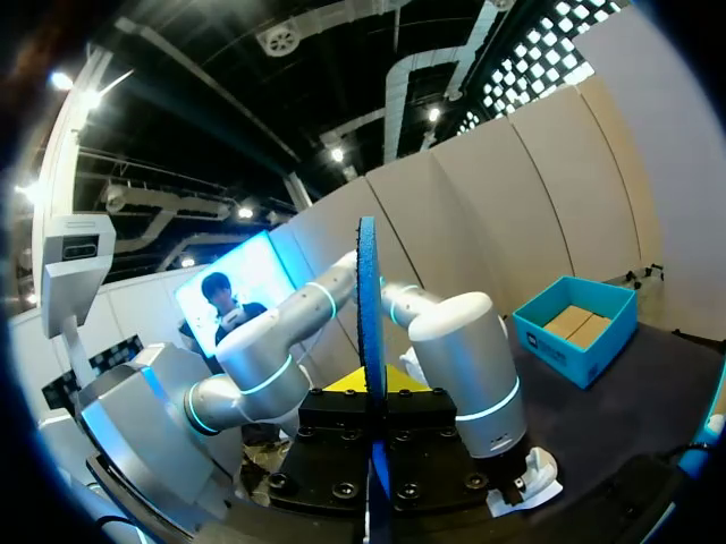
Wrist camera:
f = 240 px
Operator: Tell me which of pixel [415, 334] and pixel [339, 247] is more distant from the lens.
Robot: Pixel [339, 247].
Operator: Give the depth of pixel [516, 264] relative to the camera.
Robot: 6.3 feet.
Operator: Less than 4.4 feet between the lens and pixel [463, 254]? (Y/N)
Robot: N.
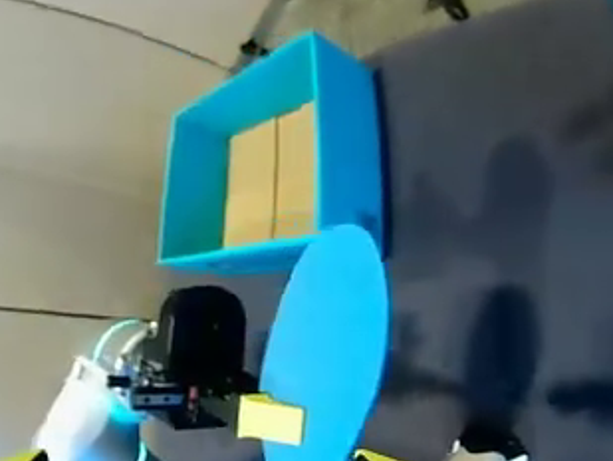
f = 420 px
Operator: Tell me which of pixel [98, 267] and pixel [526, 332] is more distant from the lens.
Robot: Pixel [98, 267].
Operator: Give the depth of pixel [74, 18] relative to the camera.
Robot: 5.2 feet.
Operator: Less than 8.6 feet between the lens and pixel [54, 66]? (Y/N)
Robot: Y.
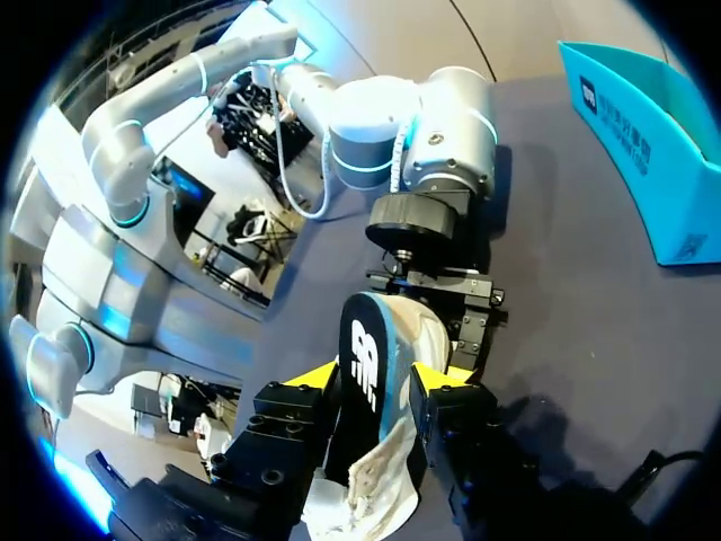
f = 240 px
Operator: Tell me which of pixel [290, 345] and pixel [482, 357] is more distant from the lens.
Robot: Pixel [290, 345].
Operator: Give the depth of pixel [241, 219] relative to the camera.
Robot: 6.7 feet.
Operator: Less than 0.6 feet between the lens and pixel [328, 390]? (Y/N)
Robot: Y.
